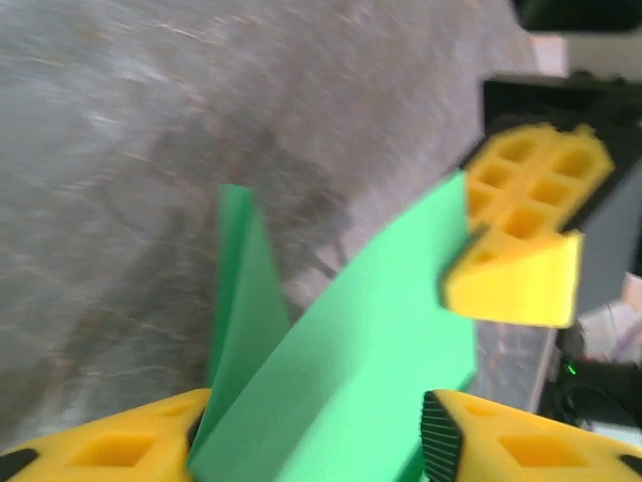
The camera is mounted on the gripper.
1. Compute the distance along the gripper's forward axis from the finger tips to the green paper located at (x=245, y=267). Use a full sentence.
The gripper's remaining advance to be level with the green paper located at (x=245, y=267) is 2.2 inches.
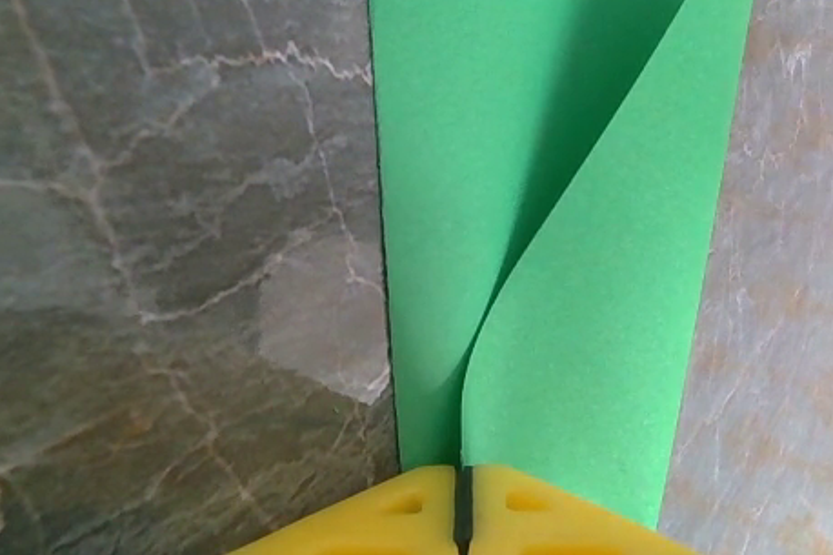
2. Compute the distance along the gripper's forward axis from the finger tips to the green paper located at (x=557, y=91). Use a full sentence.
The gripper's remaining advance to be level with the green paper located at (x=557, y=91) is 0.9 inches.
